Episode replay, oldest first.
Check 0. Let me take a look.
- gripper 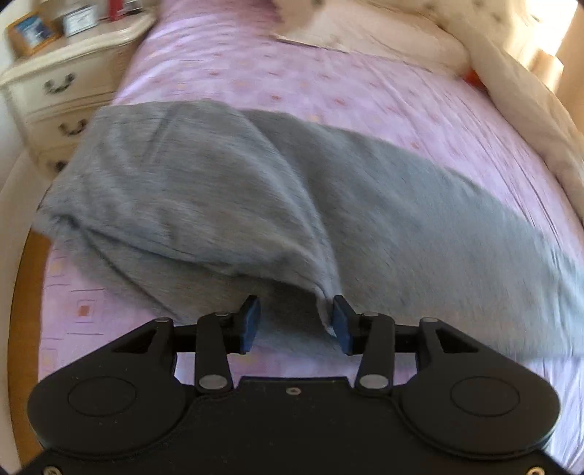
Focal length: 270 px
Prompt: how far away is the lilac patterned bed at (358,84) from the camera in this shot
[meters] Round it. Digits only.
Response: 0.38

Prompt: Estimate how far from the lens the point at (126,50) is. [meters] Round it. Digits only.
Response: 0.47

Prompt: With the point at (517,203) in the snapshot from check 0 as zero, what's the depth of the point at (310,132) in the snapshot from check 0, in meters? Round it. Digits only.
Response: -0.07

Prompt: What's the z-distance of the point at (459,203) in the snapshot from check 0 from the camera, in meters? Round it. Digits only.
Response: 0.25

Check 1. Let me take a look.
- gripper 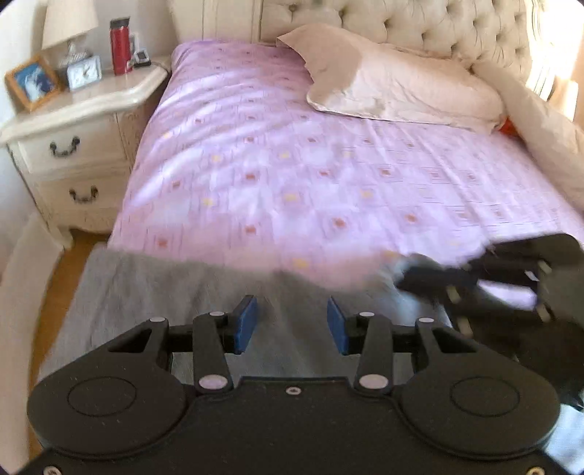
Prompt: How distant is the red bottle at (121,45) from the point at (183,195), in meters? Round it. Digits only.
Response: 0.63

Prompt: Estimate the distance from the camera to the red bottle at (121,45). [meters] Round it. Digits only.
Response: 0.47

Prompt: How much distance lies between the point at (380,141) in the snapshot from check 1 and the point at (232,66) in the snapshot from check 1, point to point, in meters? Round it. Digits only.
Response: 0.45

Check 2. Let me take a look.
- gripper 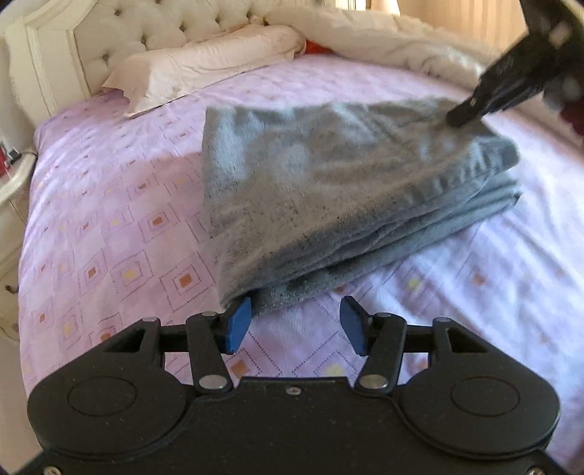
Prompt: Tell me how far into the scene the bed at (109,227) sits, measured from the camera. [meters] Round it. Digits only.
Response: 0.23

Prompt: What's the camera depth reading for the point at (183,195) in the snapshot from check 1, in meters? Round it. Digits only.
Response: 0.27

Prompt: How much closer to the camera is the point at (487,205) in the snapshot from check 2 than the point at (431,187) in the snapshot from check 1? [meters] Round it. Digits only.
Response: 0.13

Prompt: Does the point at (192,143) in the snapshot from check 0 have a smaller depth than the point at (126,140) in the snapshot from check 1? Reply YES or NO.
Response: YES

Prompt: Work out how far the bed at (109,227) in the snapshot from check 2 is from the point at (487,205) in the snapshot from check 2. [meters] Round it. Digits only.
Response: 0.37

